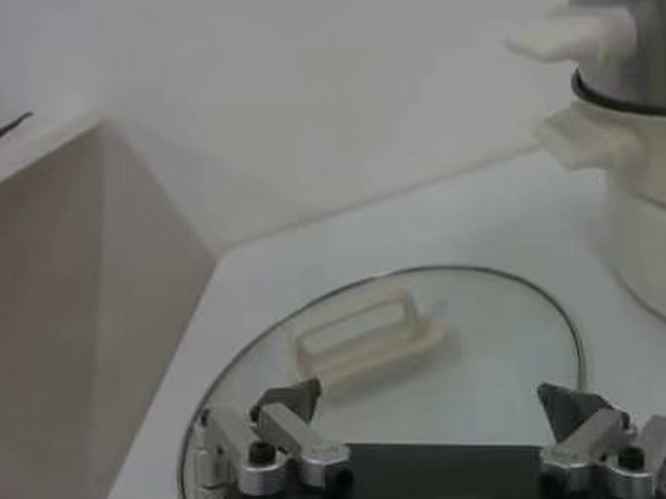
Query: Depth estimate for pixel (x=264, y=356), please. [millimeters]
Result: I'd say 465 millimeters.
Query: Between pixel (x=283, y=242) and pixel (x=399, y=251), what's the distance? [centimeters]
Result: Straight line: 17.2 centimeters.
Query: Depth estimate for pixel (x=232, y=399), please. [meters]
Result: It's roughly 0.431 meters from the lens.
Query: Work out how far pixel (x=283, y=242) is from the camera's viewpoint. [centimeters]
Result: Around 67.1 centimeters.
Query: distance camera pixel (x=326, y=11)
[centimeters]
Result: Pixel (x=326, y=11) sits about 59.9 centimeters away.
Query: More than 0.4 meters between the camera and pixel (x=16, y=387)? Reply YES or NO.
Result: YES
